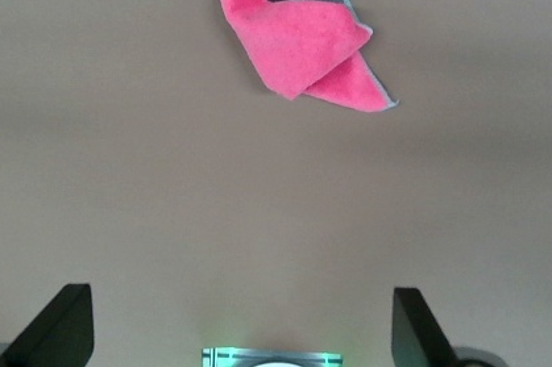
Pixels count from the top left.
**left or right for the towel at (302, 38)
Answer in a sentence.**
To bring the tool in line with the towel, nudge it right.

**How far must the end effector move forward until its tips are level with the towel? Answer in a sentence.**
Along the gripper's pointing direction, the towel lies ahead of the fingertips by 34.8 cm.

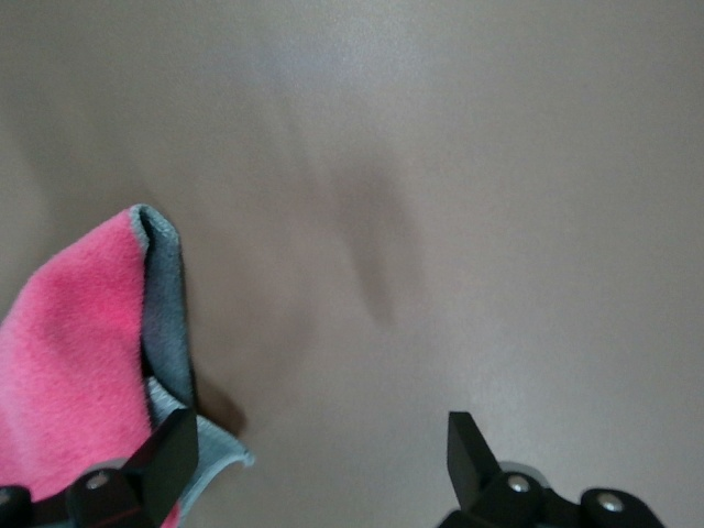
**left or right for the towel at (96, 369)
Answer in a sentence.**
To bring the tool in line with the towel, nudge it left.

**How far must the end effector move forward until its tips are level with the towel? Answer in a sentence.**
Along the gripper's pointing direction, the towel lies ahead of the fingertips by 1.0 cm.

